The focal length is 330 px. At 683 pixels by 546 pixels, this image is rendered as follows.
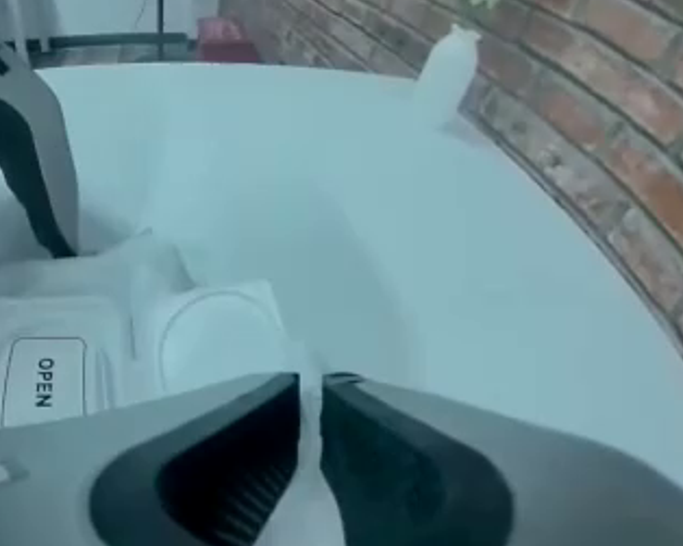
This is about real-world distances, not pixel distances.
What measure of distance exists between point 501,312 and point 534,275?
69 millimetres

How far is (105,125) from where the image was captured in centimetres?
23.7

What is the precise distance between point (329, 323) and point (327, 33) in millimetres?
841

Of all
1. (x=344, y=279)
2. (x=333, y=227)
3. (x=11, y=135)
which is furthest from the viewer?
(x=333, y=227)

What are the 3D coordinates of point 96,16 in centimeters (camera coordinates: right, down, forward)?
(-172.5, -173.1, 147.0)

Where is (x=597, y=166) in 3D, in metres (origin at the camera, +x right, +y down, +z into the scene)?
(0.305, -0.111, 0.323)

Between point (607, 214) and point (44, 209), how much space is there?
0.50 m

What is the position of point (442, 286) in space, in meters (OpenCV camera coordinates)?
(0.077, 0.011, 0.248)

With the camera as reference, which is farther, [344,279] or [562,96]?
[562,96]

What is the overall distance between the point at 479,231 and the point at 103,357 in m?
0.30

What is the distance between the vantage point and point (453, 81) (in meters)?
0.35

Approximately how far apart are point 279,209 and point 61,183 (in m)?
0.15

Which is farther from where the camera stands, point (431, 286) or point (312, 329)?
point (431, 286)

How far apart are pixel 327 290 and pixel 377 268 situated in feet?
0.14

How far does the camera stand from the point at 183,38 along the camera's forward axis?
71.46 inches

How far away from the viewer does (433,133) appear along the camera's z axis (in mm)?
393

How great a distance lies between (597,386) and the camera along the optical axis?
0.23 meters

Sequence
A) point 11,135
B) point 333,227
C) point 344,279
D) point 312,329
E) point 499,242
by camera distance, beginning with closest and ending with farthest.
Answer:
point 11,135 → point 312,329 → point 344,279 → point 333,227 → point 499,242

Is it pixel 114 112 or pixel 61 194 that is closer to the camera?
pixel 61 194

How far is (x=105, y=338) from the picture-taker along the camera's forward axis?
0.364 ft

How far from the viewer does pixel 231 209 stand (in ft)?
0.76

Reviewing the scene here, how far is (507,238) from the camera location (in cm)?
30.6

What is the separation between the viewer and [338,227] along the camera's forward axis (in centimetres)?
25.1
